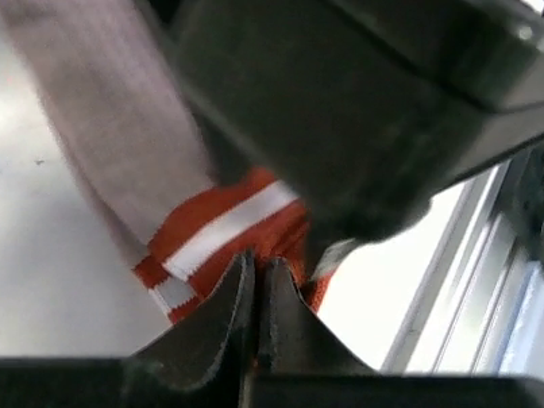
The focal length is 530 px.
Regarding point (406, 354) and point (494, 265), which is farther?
point (494, 265)

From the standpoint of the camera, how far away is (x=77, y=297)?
0.15 meters

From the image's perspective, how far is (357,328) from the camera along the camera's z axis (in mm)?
218

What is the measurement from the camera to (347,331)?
215 mm

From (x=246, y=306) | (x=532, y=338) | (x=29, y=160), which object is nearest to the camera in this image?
(x=246, y=306)

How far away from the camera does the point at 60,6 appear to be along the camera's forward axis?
14.8cm

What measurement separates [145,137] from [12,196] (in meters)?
0.04

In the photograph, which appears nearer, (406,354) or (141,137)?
(141,137)

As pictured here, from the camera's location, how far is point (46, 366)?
0.113 feet

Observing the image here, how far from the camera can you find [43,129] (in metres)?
0.15

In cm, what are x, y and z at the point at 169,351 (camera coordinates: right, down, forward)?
(-1.6, 2.3, 8.1)

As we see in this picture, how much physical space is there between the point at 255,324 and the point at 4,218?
80 mm

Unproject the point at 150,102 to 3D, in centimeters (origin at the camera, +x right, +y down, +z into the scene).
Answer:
(-3.7, -3.1, 16.2)

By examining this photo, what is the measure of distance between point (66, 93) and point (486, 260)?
0.749ft

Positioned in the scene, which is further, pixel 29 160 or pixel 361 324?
pixel 361 324

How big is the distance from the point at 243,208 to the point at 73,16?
73 mm

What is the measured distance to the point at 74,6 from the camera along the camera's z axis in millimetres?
151

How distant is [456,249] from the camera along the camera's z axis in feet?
0.88

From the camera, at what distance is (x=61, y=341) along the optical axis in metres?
0.14

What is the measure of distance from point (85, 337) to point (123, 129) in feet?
0.20

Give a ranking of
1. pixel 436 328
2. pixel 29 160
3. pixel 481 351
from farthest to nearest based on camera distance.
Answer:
pixel 481 351 → pixel 436 328 → pixel 29 160

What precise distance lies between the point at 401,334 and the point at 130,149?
14.8cm

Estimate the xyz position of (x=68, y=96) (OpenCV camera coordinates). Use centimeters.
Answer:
(-5.7, -3.0, 15.0)
